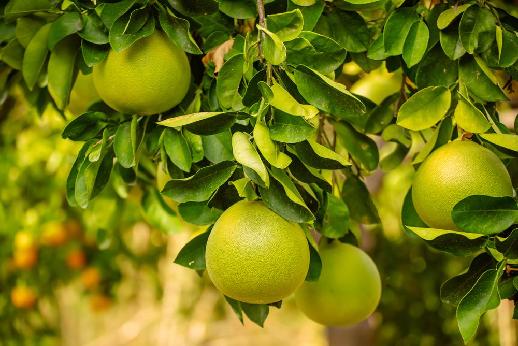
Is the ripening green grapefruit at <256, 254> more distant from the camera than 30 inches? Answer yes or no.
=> Yes
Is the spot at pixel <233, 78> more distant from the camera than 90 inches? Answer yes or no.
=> No
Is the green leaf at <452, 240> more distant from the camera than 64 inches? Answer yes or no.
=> No
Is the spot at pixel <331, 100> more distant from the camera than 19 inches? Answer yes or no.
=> Yes
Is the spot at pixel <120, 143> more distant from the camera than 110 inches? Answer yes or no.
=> No
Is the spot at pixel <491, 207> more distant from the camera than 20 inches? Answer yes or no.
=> Yes
